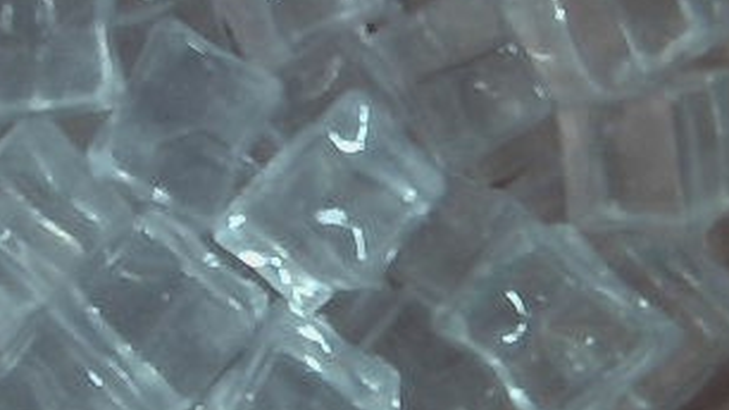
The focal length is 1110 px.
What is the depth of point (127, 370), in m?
0.16
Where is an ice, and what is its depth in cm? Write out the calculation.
Position in the image: (320, 222)
Opposite edges: (268, 280), (404, 137)
Size in pixels = sqrt((404 - 268)^2 + (280 - 137)^2) = 197 px
True size: about 2.8 cm
Depth = focal length * true size / size in pixels = 1110 * 2.8 / 197 = 15.8 cm
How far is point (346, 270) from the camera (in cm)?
15.4
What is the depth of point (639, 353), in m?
0.15
